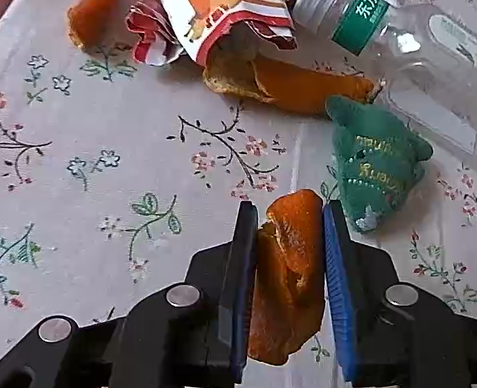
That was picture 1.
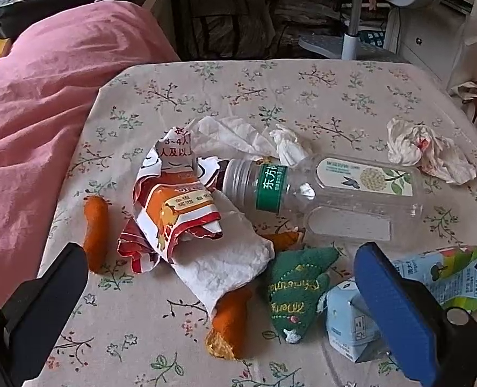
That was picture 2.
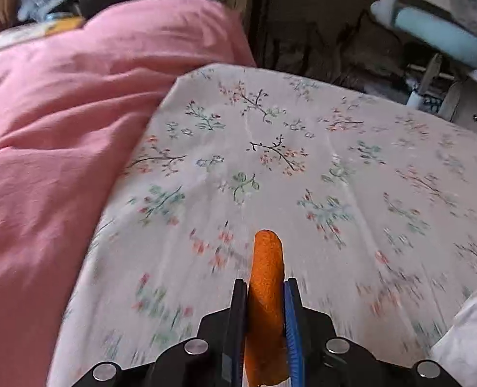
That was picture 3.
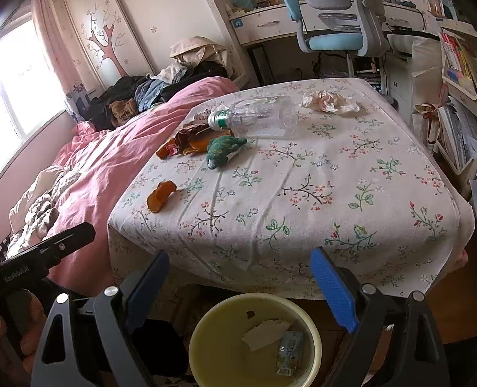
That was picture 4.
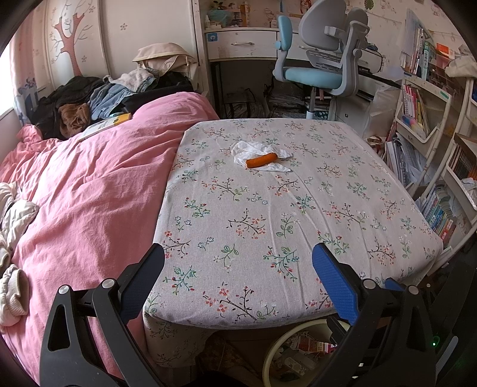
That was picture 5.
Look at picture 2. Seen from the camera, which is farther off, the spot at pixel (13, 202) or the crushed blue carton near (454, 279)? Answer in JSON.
{"estimate": "spot at pixel (13, 202)"}

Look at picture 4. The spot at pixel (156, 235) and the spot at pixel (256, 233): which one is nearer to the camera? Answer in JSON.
{"estimate": "spot at pixel (256, 233)"}

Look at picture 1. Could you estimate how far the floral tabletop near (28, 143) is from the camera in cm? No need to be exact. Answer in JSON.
{"estimate_cm": 17}

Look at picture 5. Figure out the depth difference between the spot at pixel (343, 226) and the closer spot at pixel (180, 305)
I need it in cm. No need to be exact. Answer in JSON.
{"estimate_cm": 7}

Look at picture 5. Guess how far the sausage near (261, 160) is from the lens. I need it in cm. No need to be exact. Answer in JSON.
{"estimate_cm": 34}

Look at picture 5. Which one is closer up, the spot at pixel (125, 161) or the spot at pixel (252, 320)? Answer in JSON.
{"estimate": "spot at pixel (252, 320)"}

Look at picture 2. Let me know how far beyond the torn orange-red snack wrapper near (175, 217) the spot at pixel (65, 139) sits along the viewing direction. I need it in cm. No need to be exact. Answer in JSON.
{"estimate_cm": 10}

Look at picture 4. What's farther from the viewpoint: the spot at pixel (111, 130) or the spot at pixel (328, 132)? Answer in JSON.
{"estimate": "spot at pixel (111, 130)"}

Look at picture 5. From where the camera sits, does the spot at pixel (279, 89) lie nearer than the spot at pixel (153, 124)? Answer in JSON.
{"estimate": false}

